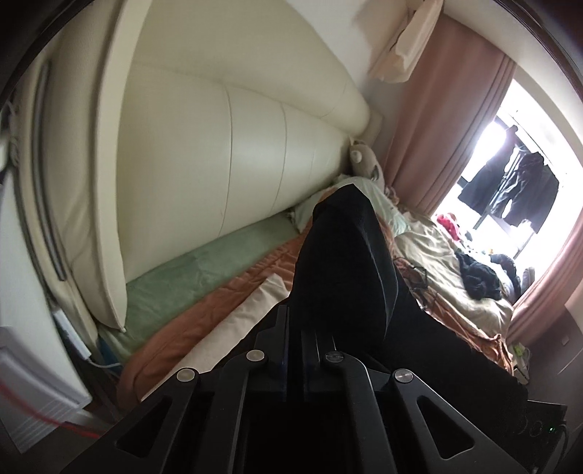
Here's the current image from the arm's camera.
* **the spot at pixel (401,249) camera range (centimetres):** 105
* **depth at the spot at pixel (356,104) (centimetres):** 87
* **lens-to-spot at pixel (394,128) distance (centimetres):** 129
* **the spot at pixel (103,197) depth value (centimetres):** 20
